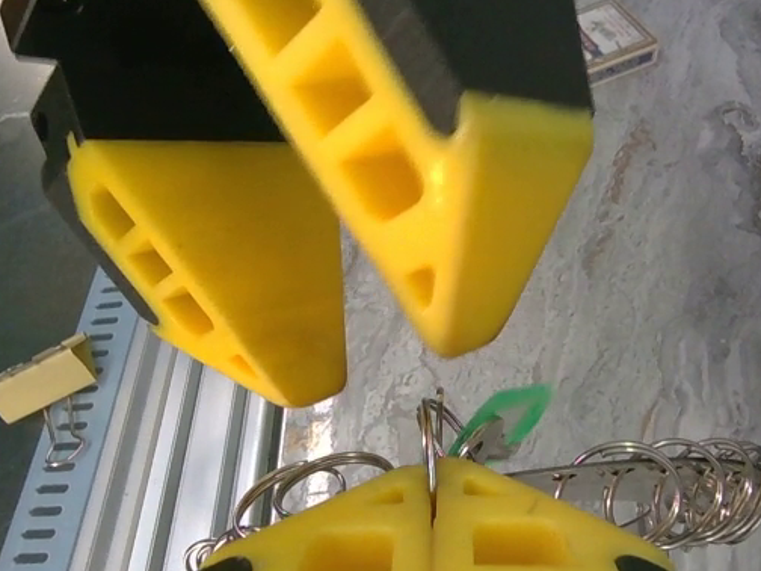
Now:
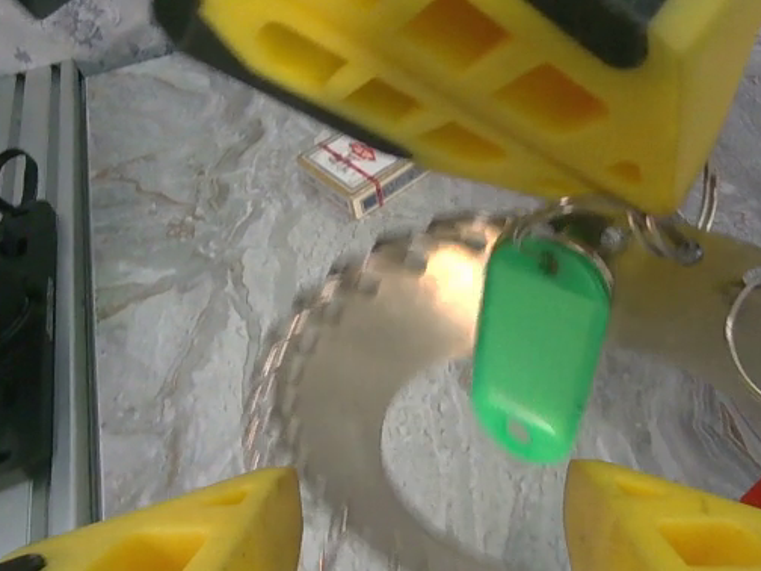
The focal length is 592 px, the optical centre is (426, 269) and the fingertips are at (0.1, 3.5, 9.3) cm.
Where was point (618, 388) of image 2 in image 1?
[717, 308]
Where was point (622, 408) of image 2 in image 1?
[714, 324]
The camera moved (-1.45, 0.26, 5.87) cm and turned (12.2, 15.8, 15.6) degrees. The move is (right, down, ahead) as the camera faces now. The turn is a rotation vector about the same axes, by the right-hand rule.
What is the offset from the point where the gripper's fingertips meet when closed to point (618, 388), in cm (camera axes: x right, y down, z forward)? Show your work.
Same point in image 1: (717, 308)
Lens distortion: small
With the camera's turn undone = (717, 308) rotated by (-12.2, -15.8, -15.6) degrees = (556, 374)
Shift in x = 556 − 618 = -62 px
Pixels from centre = 556 − 426 = 130 px
Depth = (focal length × move right − pixels from centre × move ahead) ÷ shift = (592 × (-1.45) − 130 × 5.87) ÷ (-62) = (-858.4 − 763.1) ÷ (-62) = -1621.5 ÷ (-62) = 26.2 cm
Right of the camera = (x − centre x) × depth ÷ focal length = (618 − 426) × 26.2 ÷ 592 = 8.5 cm
Down from the camera = (y − centre y) × depth ÷ focal length = (388 − 269) × 26.2 ÷ 592 = 5.3 cm
From the fingertips = (right, down, depth) − fingertips = (8.5, 5.3, 26.2) − (0.1, 3.5, 9.3) = (8.4, 1.8, 16.9) cm
Would closing now pinch that exact spot? no
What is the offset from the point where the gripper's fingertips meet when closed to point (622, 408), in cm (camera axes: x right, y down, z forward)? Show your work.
Same point in image 1: (714, 324)
Lens distortion: small
With the camera's turn undone = (714, 324) rotated by (-12.2, -15.8, -15.6) degrees = (559, 389)
Shift in x = 559 − 622 = -63 px
Pixels from centre = 559 − 426 = 133 px
Depth = (focal length × move right − pixels from centre × move ahead) ÷ shift = (592 × (-1.45) − 133 × 5.87) ÷ (-63) = (-858.4 − 780.71) ÷ (-63) = -1639.11 ÷ (-63) = 26.0 cm
Right of the camera = (x − centre x) × depth ÷ focal length = (622 − 426) × 26.0 ÷ 592 = 8.6 cm
Down from the camera = (y − centre y) × depth ÷ focal length = (408 − 269) × 26.0 ÷ 592 = 6.1 cm
From the fingertips = (right, down, depth) − fingertips = (8.6, 6.1, 26.0) − (0.1, 3.5, 9.3) = (8.5, 2.6, 16.7) cm
Would closing now pinch that exact spot? no
